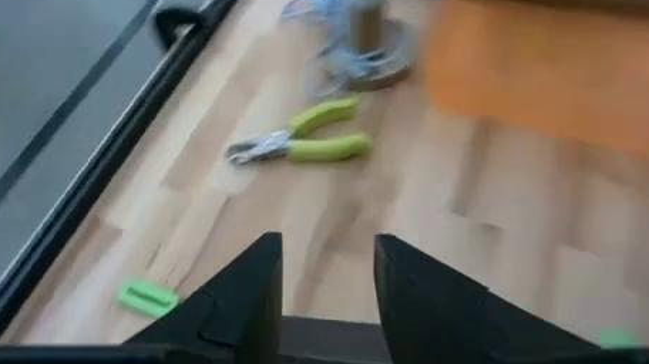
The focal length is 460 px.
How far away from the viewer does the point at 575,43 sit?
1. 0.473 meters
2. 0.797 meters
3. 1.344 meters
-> 1
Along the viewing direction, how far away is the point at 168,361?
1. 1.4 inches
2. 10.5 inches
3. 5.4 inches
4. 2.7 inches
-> 1
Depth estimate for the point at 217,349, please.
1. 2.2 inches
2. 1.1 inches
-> 1
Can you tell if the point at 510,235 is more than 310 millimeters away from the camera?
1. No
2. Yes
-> 2
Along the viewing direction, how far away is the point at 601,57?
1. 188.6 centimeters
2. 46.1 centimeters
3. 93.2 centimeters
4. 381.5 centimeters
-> 2
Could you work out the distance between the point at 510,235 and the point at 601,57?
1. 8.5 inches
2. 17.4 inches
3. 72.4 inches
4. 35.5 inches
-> 1
